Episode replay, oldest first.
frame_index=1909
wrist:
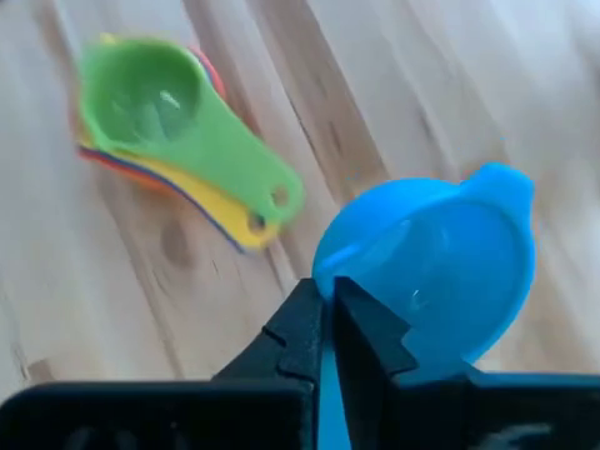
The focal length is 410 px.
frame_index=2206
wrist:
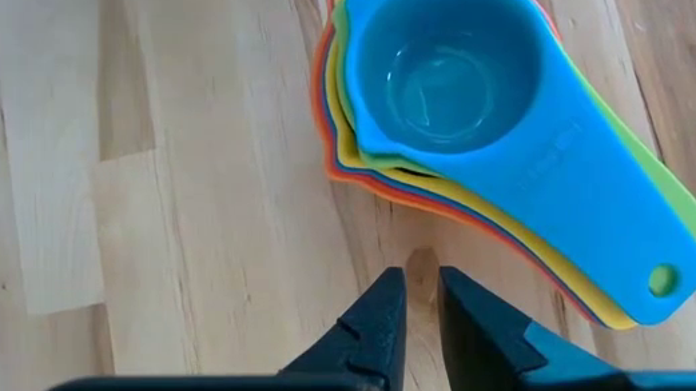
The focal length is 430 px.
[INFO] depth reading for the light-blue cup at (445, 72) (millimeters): 147
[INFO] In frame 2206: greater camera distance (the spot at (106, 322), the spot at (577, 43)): spot at (106, 322)
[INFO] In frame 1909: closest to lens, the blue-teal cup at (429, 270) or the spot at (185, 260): blue-teal cup at (429, 270)
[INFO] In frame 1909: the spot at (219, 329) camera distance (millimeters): 259
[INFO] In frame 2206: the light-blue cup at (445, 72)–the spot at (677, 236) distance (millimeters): 88
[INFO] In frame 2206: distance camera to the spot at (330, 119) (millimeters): 144
